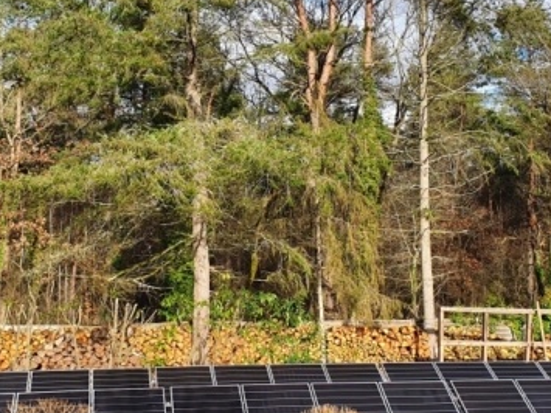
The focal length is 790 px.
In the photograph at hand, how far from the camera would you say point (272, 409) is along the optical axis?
8.76m

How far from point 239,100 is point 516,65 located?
794 cm

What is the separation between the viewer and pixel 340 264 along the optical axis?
1651 cm

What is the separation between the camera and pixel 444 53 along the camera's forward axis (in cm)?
1814

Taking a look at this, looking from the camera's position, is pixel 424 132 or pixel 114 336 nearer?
pixel 114 336

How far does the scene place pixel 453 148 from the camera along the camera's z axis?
20774 millimetres

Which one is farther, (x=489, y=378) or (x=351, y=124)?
(x=351, y=124)

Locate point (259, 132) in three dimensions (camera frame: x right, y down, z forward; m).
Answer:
(-0.28, -1.30, 13.85)

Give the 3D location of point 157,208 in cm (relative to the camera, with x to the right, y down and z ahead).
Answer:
(-205, 4, 1366)

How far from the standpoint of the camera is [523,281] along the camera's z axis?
25805mm

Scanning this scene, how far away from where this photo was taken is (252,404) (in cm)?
879

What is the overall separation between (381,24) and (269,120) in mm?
4615

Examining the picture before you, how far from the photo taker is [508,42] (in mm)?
18878

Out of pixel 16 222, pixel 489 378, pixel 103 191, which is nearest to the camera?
pixel 489 378

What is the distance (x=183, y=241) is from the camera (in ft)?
45.7

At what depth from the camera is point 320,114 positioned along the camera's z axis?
17594 mm

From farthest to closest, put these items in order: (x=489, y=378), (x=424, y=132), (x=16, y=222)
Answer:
(x=16, y=222) → (x=424, y=132) → (x=489, y=378)

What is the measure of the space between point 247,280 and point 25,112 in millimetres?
8456

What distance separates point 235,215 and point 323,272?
229 centimetres

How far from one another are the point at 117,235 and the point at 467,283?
587 inches

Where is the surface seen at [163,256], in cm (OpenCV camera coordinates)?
(-212, 95, 1496)

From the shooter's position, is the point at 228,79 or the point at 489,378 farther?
the point at 228,79

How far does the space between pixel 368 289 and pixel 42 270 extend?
6.76 m
